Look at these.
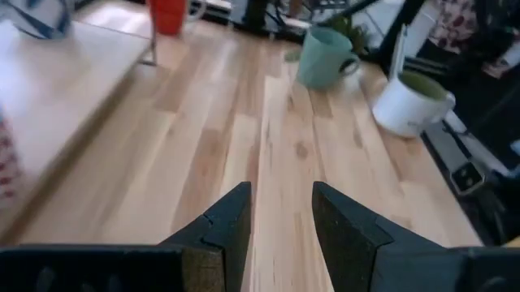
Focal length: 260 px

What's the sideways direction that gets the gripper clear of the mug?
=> left
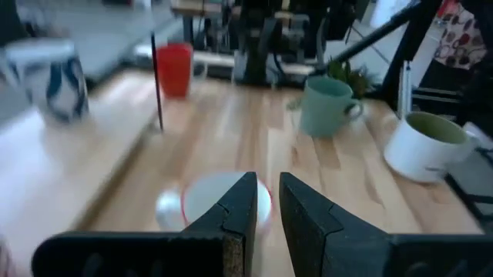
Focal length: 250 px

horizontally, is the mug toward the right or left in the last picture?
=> right
